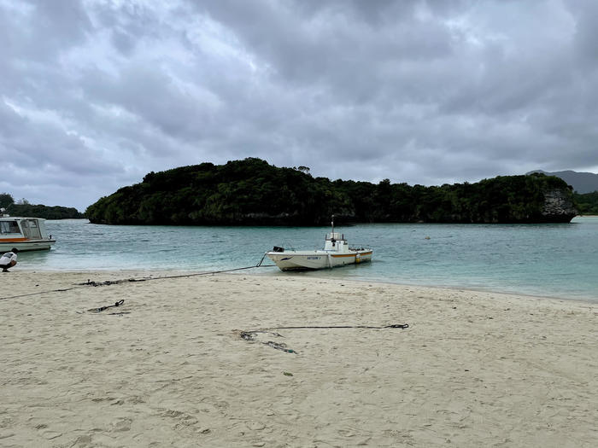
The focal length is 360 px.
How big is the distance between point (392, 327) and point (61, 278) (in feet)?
48.3

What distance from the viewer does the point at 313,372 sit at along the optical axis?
17.4 ft

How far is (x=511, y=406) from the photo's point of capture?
14.3 ft

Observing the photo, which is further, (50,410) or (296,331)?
(296,331)

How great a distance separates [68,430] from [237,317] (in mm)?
5061

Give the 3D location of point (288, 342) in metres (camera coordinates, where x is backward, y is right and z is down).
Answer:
(-6.70, -0.20, 2.22)

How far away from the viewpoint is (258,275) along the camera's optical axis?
67.5 ft

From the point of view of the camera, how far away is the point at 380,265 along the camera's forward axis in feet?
83.2

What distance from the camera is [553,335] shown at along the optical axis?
7.59 m

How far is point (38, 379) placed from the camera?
4734mm

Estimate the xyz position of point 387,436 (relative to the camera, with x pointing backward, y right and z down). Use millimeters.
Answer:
(-3637, 900, 2165)

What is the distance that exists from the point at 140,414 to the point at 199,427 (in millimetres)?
747

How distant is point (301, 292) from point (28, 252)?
32.7 meters

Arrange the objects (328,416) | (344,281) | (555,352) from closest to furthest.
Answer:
(328,416) < (555,352) < (344,281)

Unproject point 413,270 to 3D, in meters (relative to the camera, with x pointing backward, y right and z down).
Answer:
(-22.48, 7.18, 2.96)

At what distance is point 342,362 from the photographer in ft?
18.9

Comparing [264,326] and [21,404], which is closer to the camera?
[21,404]

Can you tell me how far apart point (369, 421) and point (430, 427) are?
0.64 m

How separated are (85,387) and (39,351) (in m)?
2.07

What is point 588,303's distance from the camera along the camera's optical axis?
12828mm

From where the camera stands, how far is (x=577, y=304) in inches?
483

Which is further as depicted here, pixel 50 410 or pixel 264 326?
pixel 264 326

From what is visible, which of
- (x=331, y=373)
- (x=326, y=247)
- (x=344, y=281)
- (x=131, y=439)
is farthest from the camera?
(x=326, y=247)
